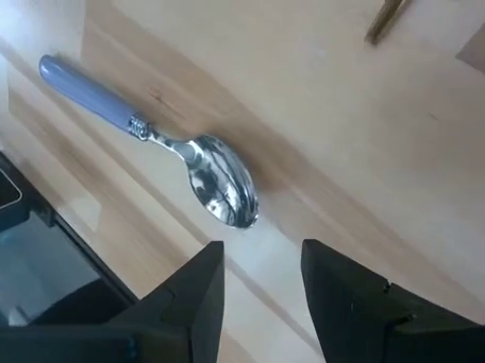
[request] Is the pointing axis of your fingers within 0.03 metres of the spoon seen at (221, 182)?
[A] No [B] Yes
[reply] [B] Yes
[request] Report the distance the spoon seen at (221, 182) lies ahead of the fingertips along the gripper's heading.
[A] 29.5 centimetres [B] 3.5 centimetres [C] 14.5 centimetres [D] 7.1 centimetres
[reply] [B] 3.5 centimetres
